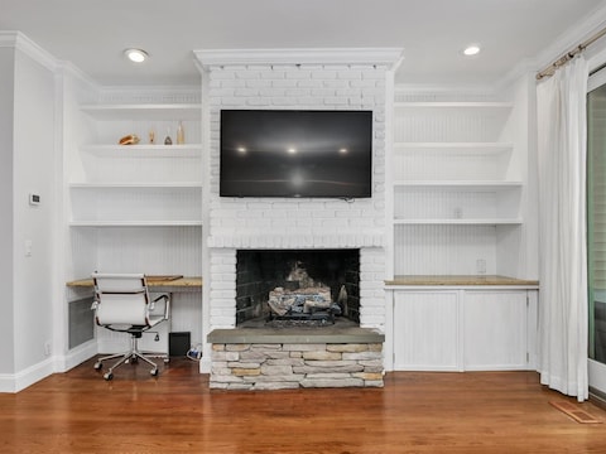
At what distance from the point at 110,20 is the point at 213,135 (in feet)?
3.70

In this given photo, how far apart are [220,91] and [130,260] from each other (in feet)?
6.36

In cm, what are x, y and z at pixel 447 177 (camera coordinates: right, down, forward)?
(142, -49, 475)

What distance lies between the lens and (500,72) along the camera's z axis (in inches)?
175

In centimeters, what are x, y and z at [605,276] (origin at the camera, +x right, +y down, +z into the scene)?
(210, 35, 342)

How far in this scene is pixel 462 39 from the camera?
3.67m

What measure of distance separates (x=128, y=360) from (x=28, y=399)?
100cm

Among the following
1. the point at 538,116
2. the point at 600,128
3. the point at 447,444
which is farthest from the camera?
the point at 538,116

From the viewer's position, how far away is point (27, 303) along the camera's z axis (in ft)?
11.7

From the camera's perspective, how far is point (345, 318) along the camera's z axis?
416cm

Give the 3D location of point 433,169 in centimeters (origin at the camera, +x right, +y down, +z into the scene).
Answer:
(128, -57, 475)

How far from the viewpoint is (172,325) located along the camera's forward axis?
15.0 ft

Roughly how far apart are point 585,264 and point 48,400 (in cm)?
391

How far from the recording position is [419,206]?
4721 mm

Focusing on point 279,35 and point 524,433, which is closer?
point 524,433

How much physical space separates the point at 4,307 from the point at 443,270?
12.6 ft

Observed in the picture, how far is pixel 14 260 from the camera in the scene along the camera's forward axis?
135 inches

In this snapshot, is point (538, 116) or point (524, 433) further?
point (538, 116)

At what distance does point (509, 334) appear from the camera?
4129 mm

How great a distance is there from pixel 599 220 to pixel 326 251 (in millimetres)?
2048

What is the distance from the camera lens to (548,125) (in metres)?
3.82

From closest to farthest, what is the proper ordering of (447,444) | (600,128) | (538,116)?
(447,444), (600,128), (538,116)

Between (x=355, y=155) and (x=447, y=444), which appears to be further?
(x=355, y=155)
